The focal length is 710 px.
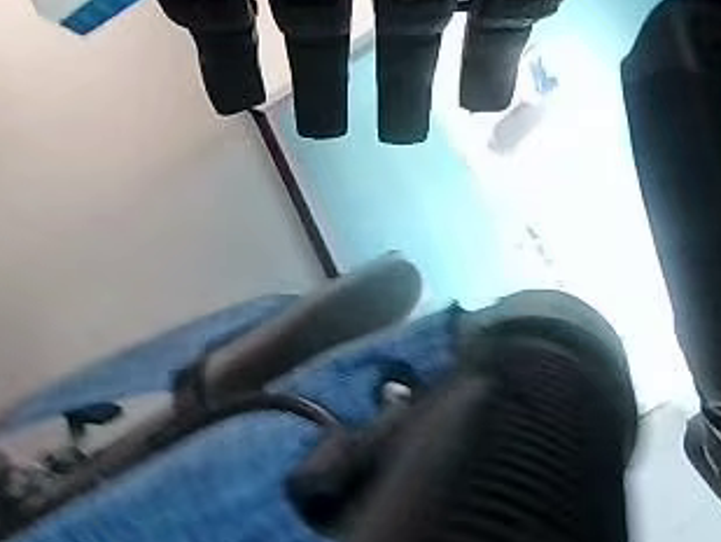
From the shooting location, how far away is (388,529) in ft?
0.19

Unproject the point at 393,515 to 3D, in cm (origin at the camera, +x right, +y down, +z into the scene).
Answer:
(0.3, 2.0, 6.1)

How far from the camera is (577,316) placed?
0.366 feet

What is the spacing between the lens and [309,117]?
5.98 inches

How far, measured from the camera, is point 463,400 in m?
0.08

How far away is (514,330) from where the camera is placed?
0.11 meters

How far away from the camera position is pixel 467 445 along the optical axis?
66 mm

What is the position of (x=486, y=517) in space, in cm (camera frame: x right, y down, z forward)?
(1.0, 1.9, 5.6)

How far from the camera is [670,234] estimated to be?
0.07 m

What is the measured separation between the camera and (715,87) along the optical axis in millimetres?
55

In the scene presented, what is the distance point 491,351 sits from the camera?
0.335 feet
